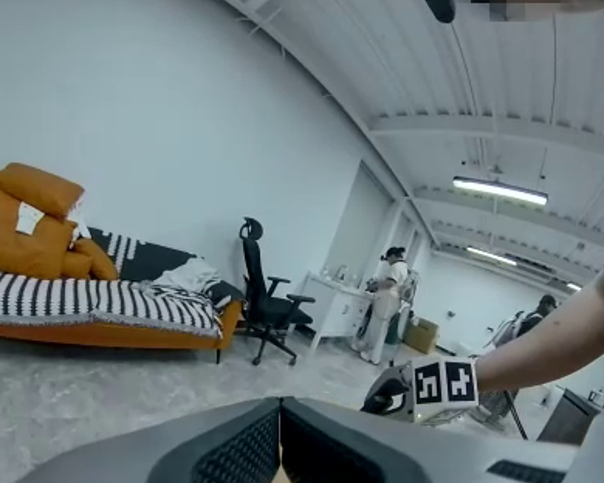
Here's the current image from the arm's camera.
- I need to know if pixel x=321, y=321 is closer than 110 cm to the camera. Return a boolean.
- false
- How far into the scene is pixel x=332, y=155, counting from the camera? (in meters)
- about 2.755 m
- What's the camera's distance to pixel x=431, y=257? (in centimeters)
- about 552.7 cm
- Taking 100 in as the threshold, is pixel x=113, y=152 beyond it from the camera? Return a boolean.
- false
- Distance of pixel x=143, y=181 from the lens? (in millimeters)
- about 1447 mm
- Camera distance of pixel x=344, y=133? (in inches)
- about 111.6 in
